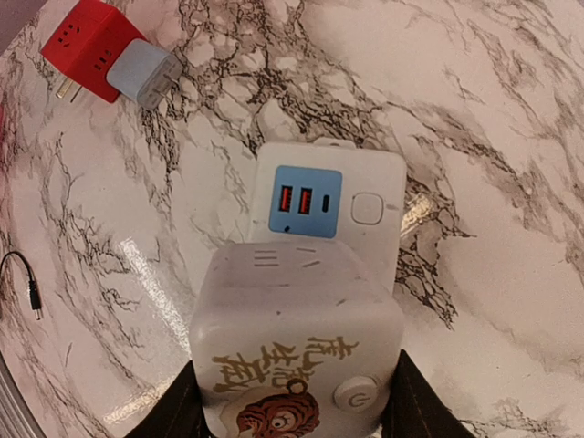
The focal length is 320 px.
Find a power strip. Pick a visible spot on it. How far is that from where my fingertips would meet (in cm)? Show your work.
Where the fingertips would meet: at (288, 376), depth ≈ 9.4 cm
Power strip: at (325, 192), depth ≈ 15.6 cm
Ahead = object depth - fingertip depth = 15.6 - 9.4 = 6.2 cm
Right of the fingertips ≈ 1.9 cm
Down from the fingertips ≈ -6.4 cm
Total distance = √(ahead² + right² + down²) = √(6.2² + 1.9² + (-6.4)²) = 9.1 cm
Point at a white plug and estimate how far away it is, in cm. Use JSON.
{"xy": [144, 72], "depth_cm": 18.6}
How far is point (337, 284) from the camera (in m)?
0.082
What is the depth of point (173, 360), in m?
0.191
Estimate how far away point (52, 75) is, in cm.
24.2
